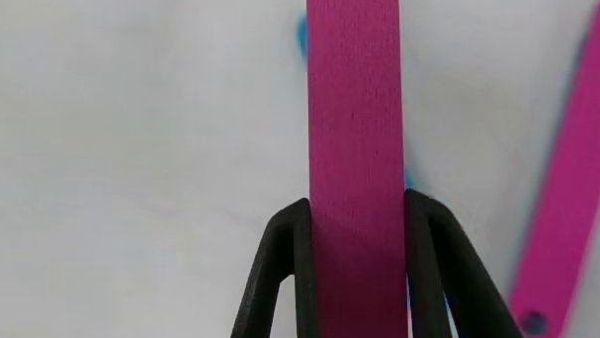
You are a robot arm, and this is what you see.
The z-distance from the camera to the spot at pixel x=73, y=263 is 233 mm.
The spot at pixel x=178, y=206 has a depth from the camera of 235 mm.
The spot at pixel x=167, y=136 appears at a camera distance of 243 mm.
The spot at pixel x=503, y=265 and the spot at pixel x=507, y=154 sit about 40 mm from each other.
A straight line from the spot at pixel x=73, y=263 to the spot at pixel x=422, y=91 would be 142 mm long.
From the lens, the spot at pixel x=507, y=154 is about 230 mm away.
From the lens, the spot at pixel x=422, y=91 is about 239 mm away.
